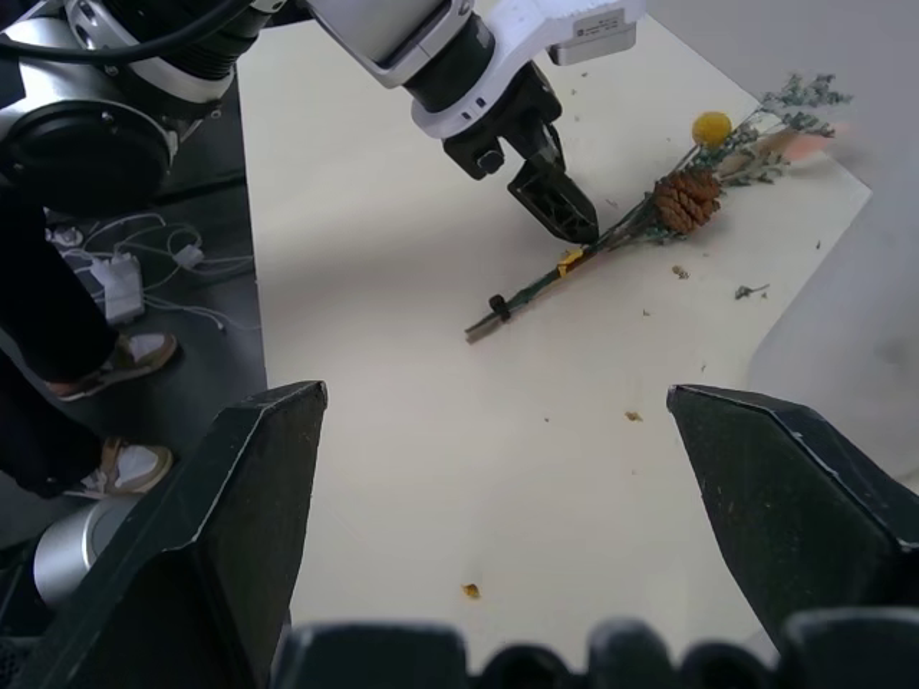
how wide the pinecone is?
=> 41 millimeters
